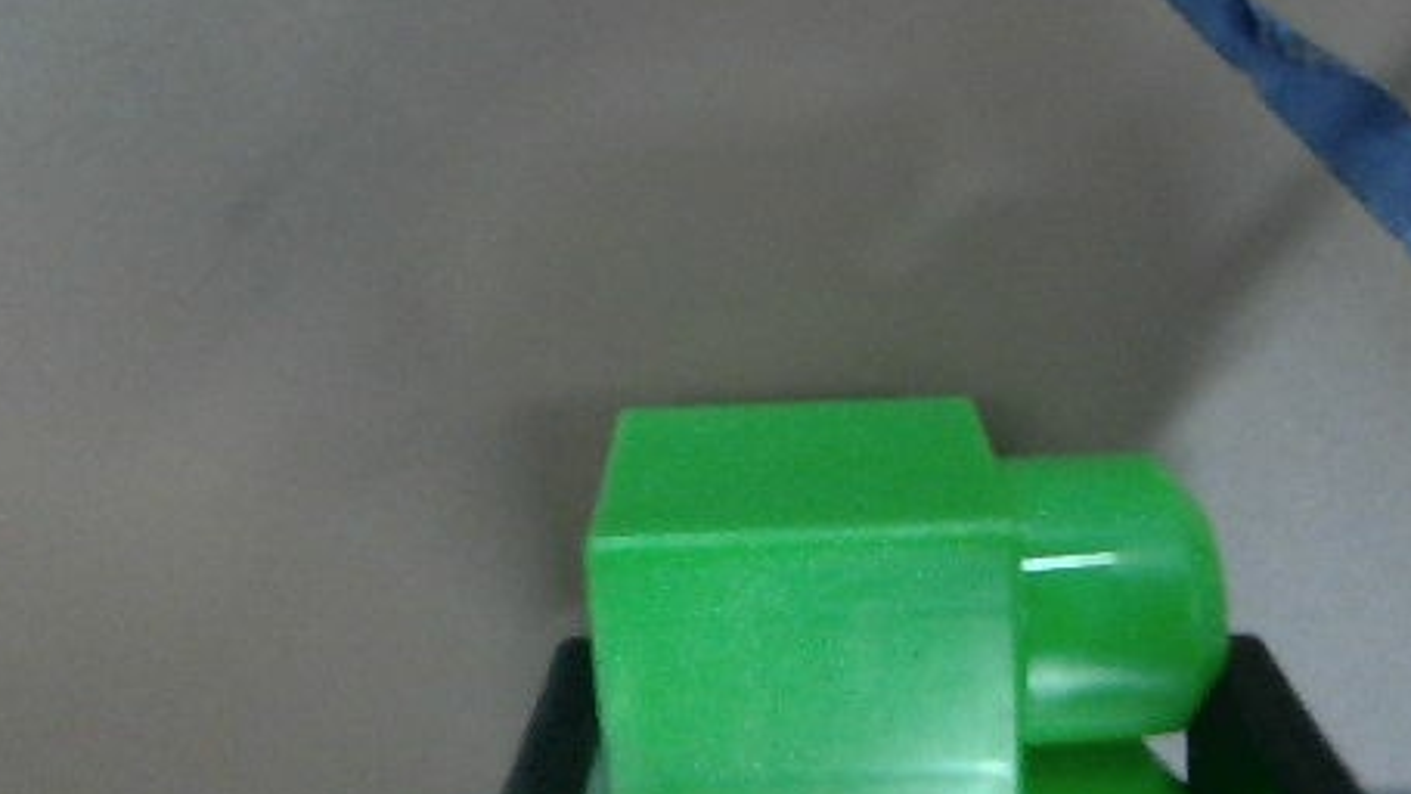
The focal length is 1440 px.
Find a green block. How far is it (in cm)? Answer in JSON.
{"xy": [866, 618], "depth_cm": 12.5}
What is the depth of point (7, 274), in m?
0.16
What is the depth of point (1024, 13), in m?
0.15
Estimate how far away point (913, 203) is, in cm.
15.5
